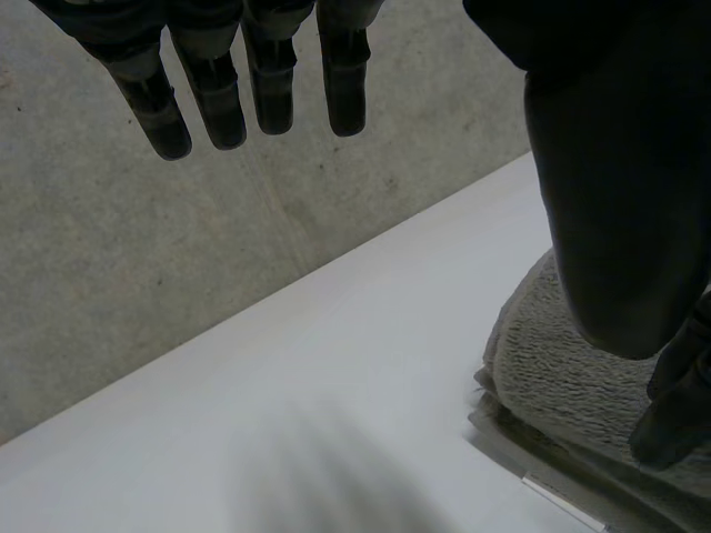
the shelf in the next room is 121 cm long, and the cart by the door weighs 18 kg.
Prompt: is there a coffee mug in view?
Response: no, there's no coffee mug in view.

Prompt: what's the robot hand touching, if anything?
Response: the black fingers on the right look to be at the folded grey cloth, while the ones at the top left aren't touching anything.

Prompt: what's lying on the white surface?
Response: a stack of folded grey fabric is lying on the white surface.

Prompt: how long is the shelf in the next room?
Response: the shelf is 121 cm long.

Prompt: ok so the table located at (332,366) and pixel (361,412), which one is further away from the camera in this shot
Response: the table located at (332,366)

